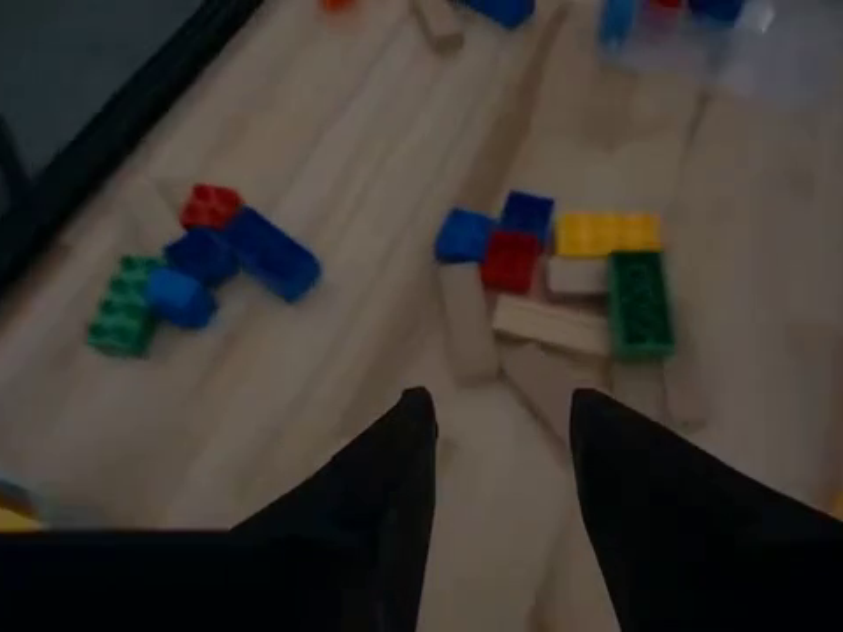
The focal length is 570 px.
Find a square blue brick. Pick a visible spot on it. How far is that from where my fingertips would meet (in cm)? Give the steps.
Where the fingertips would meet: at (509, 420), depth ≈ 11.0 cm
Square blue brick: at (466, 229), depth ≈ 37.1 cm
Ahead = object depth − fingertip depth = 37.1 − 11.0 = 26.1 cm
Right of the fingertips ≈ -0.4 cm
Down from the fingertips ≈ -7.9 cm
Straight-line distance = √(ahead² + right² + down²) = √(26.1² + (-0.4)² + (-7.9)²) = 27.3 cm
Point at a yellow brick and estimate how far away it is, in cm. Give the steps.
Position in the image: (590, 234)
Opposite edges: (557, 235), (659, 235)
Size in the image = 659 − 557 = 102 px
True size ≈ 6.5 cm
Depth = focal length × true size / size in the image = 570 × 6.5 / 102 = 36.3 cm
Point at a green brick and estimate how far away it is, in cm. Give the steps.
Position in the image: (638, 290)
Opposite edges: (610, 305), (668, 305)
Size in the image = 668 − 610 = 58 px
True size ≈ 3.5 cm
Depth = focal length × true size / size in the image = 570 × 3.5 / 58 = 34.4 cm
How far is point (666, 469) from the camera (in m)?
0.073
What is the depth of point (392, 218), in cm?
40.0
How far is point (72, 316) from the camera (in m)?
0.371
